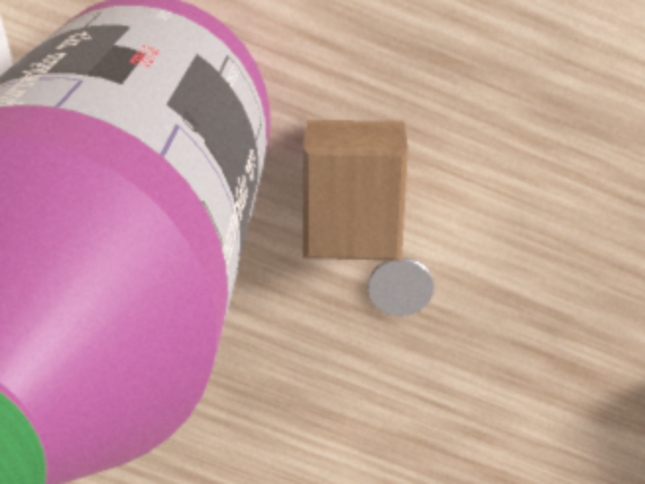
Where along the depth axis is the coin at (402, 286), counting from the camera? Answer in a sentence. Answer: The distance between the lens and the coin at (402, 286) is 27.3 cm.
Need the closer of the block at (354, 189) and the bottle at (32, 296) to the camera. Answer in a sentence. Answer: Weighing the block at (354, 189) against the bottle at (32, 296) for camera distance, the nearer is the bottle.
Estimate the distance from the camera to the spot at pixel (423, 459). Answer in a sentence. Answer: The camera sees the spot at pixel (423, 459) at a depth of 30.3 cm.
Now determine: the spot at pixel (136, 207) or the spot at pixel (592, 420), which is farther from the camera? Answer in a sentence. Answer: Of the spot at pixel (136, 207) and the spot at pixel (592, 420), the more distant from the viewpoint is the spot at pixel (592, 420).
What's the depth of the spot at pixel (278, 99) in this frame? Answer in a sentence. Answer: Measured from the camera, the spot at pixel (278, 99) is 25.2 cm away.
